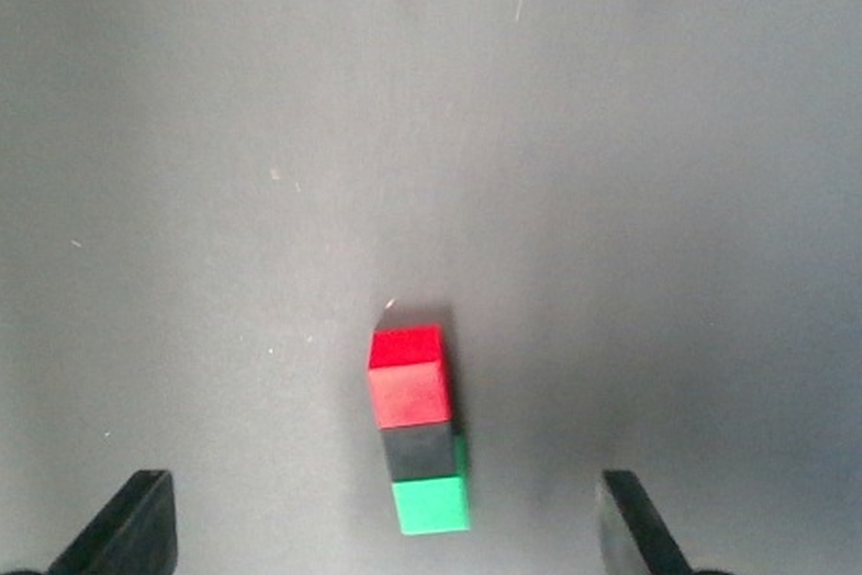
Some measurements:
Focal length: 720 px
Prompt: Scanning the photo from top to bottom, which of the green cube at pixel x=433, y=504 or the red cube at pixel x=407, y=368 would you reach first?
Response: The red cube

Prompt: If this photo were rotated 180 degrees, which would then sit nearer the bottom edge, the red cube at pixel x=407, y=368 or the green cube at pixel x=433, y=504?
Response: The red cube

